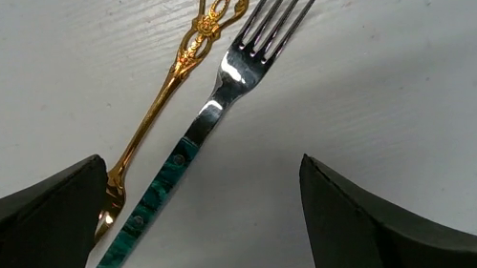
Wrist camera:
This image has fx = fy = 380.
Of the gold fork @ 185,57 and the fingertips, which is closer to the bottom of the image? The fingertips
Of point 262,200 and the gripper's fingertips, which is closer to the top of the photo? The gripper's fingertips
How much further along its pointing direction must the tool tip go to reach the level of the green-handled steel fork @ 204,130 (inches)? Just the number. 1.9
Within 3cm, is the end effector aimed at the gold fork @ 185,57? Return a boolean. True
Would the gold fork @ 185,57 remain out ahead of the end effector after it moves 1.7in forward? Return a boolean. True
